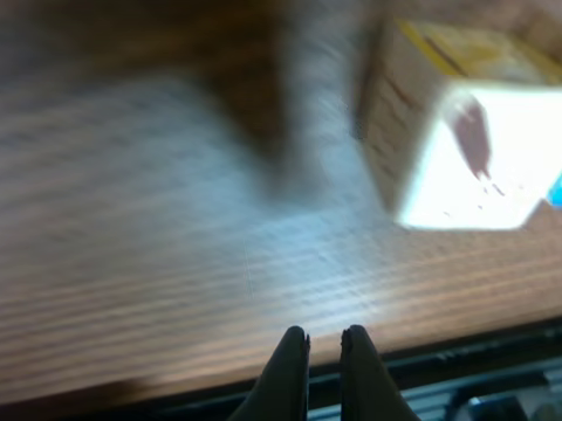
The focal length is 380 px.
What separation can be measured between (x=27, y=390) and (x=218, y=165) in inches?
5.35

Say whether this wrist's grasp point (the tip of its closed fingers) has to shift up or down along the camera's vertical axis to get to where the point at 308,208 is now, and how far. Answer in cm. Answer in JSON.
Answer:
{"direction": "up", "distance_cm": 3.4}

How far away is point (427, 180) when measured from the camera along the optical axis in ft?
0.21

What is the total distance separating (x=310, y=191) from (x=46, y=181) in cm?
6.3

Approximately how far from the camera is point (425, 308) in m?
0.15

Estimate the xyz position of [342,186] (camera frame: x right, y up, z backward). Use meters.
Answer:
(0.017, 0.007, -0.102)

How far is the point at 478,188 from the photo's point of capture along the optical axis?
0.06 meters

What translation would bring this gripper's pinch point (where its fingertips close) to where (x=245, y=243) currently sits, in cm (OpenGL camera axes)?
(-1.9, 2.4, -2.0)

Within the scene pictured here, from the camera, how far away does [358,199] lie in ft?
0.35

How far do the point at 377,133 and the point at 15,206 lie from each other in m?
0.09

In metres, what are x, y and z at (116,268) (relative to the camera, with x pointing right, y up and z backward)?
(-0.048, -0.017, -0.117)

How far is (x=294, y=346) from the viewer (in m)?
0.08

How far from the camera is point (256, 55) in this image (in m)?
0.08

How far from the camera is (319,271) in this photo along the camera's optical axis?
0.416 ft

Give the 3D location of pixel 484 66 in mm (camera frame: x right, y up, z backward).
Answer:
(34, 24, -60)

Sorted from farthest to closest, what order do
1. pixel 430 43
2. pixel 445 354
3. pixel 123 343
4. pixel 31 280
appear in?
pixel 445 354, pixel 123 343, pixel 31 280, pixel 430 43

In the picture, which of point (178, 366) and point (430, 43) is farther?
point (178, 366)

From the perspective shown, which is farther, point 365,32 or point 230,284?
point 230,284

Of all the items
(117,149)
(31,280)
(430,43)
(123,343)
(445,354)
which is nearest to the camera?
(430,43)

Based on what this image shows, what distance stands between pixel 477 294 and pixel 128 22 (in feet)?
0.48

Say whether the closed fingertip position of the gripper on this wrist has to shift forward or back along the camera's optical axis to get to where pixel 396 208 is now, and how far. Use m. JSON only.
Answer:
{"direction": "back", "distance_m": 0.021}

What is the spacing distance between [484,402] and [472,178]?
0.15 m

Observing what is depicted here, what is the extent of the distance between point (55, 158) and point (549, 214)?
0.14 m

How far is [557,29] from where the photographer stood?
74 millimetres

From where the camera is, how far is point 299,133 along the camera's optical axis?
0.09m

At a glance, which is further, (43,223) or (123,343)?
(123,343)

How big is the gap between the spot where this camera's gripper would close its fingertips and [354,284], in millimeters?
43
